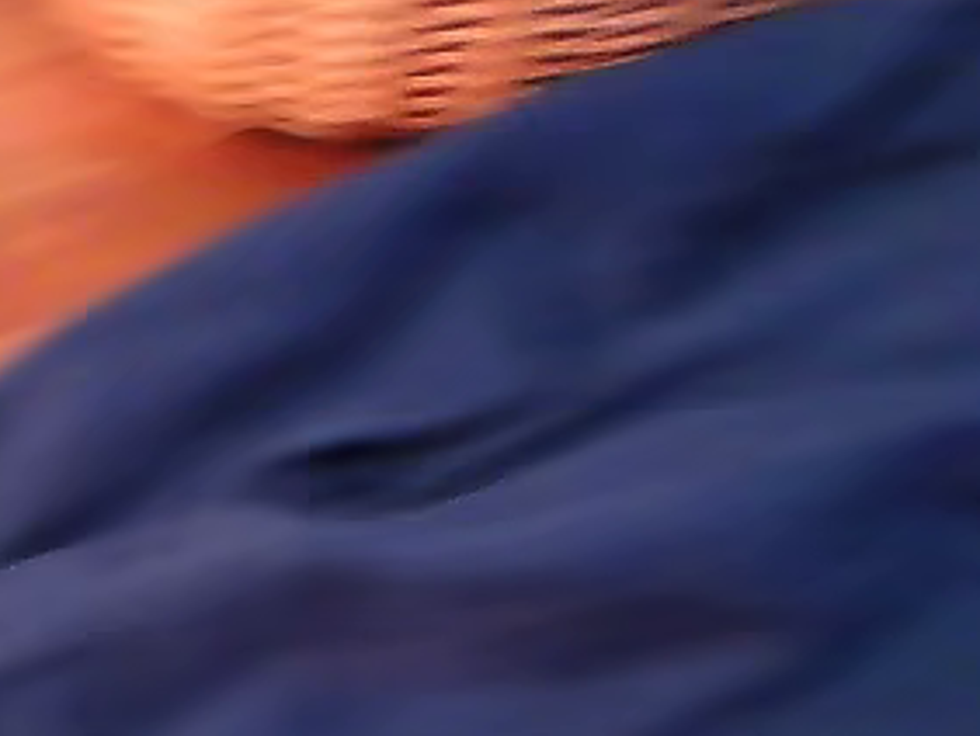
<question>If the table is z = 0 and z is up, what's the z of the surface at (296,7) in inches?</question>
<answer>2.3 inches.</answer>
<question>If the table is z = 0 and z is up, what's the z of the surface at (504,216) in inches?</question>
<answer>1.1 inches.</answer>
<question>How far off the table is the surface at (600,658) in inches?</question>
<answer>0.9 inches.</answer>
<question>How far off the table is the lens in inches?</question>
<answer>11.6 inches.</answer>
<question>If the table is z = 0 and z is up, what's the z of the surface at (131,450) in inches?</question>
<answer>1.2 inches.</answer>
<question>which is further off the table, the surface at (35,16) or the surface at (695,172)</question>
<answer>The surface at (695,172).</answer>
